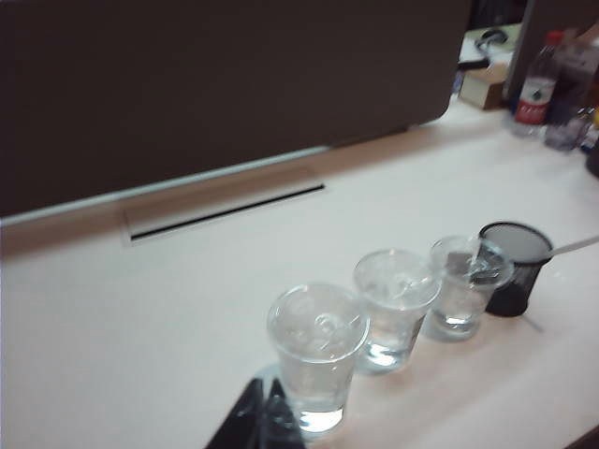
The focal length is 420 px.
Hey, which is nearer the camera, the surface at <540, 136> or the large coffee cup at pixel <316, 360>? the large coffee cup at pixel <316, 360>
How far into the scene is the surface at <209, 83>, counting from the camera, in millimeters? ~768 mm
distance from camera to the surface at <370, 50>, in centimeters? ~87.4 cm
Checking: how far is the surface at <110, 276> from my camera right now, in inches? ~26.0 in
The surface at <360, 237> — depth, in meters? ~0.737 m
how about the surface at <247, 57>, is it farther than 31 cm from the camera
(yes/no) yes
